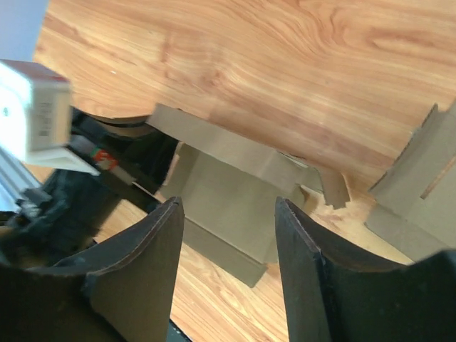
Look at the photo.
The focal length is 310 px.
How far left or right should I steer the arm to line up with the cardboard at pixel (245, 164)?
Right 1.8 centimeters
Question for the scene: gripper goes 3 centimeters ahead in its facing direction — is the cardboard at pixel (245, 164) still beyond it? Reply YES or NO.
YES
